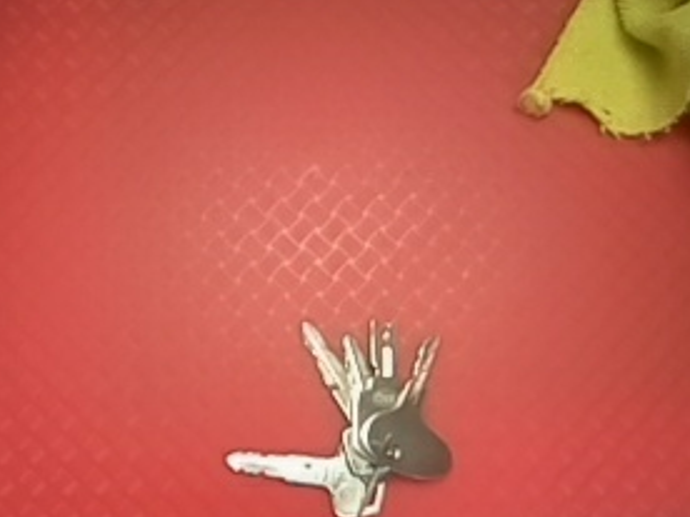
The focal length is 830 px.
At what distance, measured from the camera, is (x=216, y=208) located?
0.301 metres

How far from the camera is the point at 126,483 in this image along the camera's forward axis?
0.276 meters

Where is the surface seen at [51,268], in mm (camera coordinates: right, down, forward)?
(-105, 3, 293)

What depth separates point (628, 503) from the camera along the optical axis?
284 mm

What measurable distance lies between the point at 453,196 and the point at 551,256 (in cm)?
4.1

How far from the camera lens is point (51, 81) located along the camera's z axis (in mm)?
310

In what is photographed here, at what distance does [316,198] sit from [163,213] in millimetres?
55

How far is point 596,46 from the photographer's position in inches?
12.60

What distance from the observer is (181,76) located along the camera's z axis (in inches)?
12.31

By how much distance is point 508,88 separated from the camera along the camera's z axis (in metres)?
0.318

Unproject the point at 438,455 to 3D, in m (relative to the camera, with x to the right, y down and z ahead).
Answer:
(0.033, 0.067, 0.280)

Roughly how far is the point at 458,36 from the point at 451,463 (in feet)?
0.521

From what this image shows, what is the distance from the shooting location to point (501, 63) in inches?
12.62

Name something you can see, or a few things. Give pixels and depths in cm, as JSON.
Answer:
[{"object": "tray", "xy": [263, 96], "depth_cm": 31.3}, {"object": "keys", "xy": [361, 423], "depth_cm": 28.2}]

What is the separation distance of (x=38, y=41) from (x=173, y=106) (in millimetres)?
57
